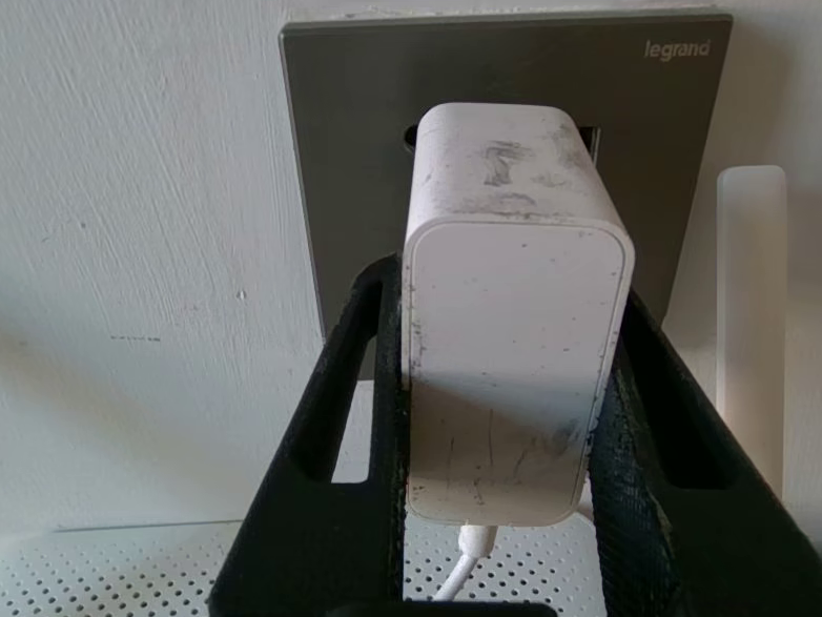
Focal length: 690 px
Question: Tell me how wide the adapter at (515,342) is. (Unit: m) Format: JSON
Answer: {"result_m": 0.030}

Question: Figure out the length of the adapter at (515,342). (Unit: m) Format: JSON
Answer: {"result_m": 0.072}

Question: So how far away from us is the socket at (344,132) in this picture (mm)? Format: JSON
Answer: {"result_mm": 144}

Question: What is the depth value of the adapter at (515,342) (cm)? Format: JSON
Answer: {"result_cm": 9.6}

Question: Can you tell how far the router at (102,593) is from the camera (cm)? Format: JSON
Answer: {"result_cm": 21.4}

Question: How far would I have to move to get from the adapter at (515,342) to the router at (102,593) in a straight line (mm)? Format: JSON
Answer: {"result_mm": 185}

